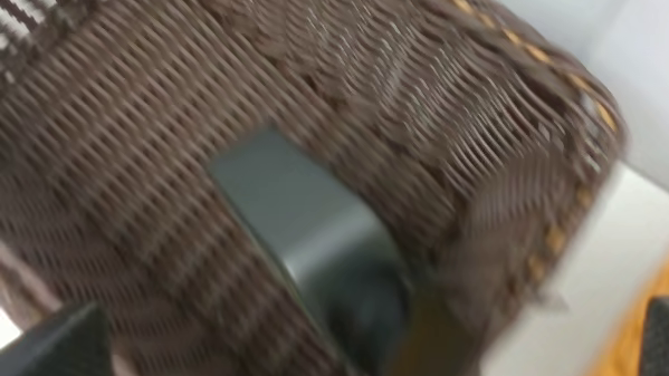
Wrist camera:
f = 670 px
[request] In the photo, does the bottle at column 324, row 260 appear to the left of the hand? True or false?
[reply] True.
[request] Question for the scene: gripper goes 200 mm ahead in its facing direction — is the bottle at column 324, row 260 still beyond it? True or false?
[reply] False.
